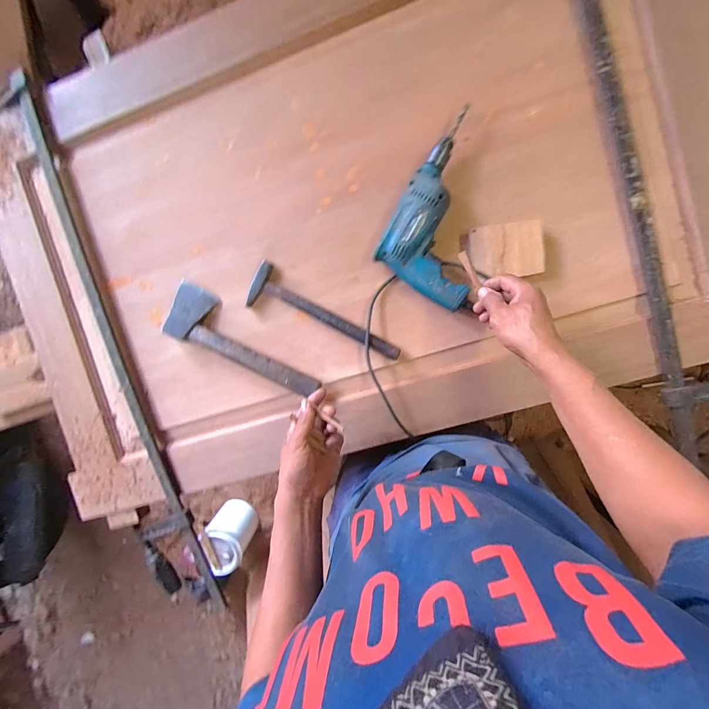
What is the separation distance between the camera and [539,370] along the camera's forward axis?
1.343 ft

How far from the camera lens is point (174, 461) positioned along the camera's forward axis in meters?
0.69

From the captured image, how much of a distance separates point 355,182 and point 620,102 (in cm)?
42.2

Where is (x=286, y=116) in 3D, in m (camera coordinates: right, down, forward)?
(-0.122, -0.423, 0.620)

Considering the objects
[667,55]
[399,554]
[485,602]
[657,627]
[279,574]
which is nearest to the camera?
[657,627]

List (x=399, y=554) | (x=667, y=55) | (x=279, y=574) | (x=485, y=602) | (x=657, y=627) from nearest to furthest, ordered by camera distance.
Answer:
1. (x=657, y=627)
2. (x=485, y=602)
3. (x=399, y=554)
4. (x=279, y=574)
5. (x=667, y=55)

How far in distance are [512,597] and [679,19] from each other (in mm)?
837

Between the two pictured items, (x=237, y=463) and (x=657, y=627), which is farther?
(x=237, y=463)

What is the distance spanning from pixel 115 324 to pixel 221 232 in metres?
0.27

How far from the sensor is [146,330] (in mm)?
675

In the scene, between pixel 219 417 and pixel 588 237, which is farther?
pixel 219 417

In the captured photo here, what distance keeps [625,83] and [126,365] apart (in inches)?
38.78

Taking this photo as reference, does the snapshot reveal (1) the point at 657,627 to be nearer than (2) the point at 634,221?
Yes

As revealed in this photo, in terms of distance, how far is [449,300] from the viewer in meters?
0.55

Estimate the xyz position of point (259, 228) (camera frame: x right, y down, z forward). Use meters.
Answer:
(-0.174, -0.230, 0.636)

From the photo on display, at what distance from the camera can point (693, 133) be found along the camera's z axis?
543mm

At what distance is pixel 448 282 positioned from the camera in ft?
1.83

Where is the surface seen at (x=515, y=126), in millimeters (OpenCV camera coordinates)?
(260, -368, 563)

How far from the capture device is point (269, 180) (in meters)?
0.63

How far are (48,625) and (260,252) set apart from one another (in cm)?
227.4

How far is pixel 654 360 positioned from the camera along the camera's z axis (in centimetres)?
56.6

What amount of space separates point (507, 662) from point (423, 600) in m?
0.07

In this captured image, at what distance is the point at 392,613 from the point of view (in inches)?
9.97
